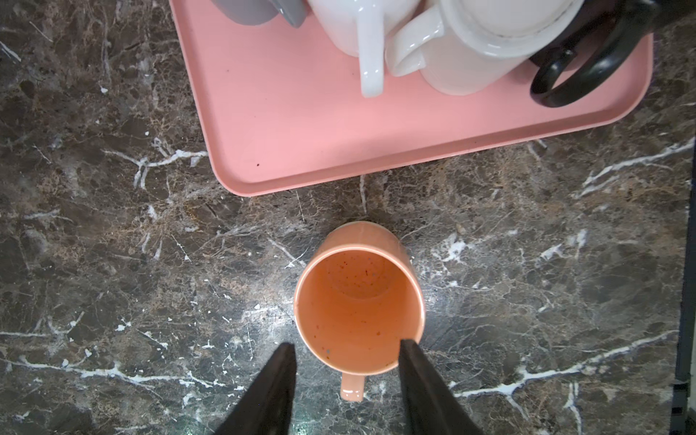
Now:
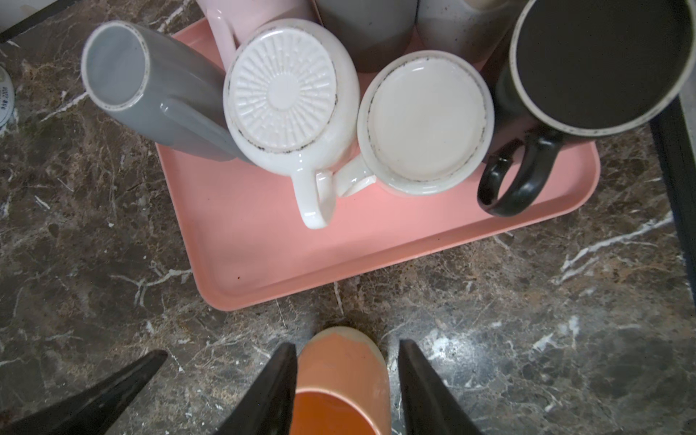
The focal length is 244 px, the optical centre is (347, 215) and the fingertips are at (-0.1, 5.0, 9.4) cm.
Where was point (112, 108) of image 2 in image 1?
out of view
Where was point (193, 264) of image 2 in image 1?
[208, 142]
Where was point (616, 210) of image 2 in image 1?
[647, 131]
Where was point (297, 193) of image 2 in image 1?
[361, 41]
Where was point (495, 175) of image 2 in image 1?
[554, 68]
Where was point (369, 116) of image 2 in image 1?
out of view
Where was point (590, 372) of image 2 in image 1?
[584, 280]
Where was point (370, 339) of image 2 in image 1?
[393, 235]
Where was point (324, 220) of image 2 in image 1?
[382, 84]
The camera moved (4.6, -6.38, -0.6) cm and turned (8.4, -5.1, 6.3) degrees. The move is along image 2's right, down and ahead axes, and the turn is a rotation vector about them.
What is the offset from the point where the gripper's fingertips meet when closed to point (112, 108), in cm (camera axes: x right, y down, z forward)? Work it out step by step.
Match in image 1: out of view, so can't triangulate
Estimated depth ≈ 15.5 cm
Right of the camera ≈ -15.0 cm
Down from the camera ≈ -6.4 cm
Offset = (right, down, depth) − fingertips = (-15.0, -6.4, 15.5) − (-0.1, 5.0, 9.4) = (-14.9, -11.4, 6.1) cm
Would the fingertips close on that exact spot? no
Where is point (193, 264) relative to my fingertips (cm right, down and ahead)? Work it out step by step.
Match in image 1: (208, 142)
Lens distortion: small, but non-square pixels can throw off triangulation
Estimated depth ≈ 25.5 cm
Right of the camera ≈ -16.2 cm
Down from the camera ≈ 4.8 cm
Offset = (right, down, depth) − fingertips = (-16.2, 4.8, 25.5) − (-0.1, 5.0, 9.4) = (-16.1, -0.2, 16.1) cm
Would the fingertips close on that exact spot? no
